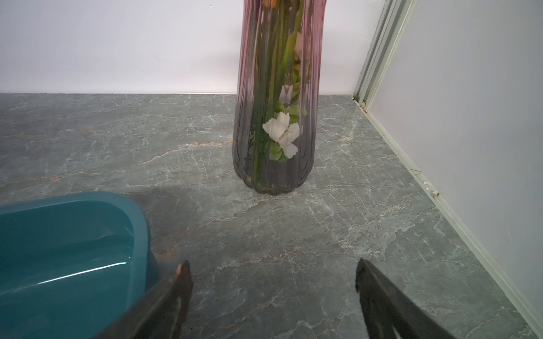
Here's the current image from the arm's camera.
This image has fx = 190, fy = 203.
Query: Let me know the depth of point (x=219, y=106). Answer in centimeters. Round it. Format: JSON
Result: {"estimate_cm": 36}
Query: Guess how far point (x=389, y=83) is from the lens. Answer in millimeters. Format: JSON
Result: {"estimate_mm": 382}
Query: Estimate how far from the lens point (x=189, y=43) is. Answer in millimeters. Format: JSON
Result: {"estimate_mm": 352}
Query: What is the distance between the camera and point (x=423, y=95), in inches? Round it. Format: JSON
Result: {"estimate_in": 12}
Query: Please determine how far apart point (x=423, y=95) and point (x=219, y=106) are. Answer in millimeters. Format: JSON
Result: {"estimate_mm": 354}
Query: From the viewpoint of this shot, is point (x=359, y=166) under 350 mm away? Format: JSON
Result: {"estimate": true}
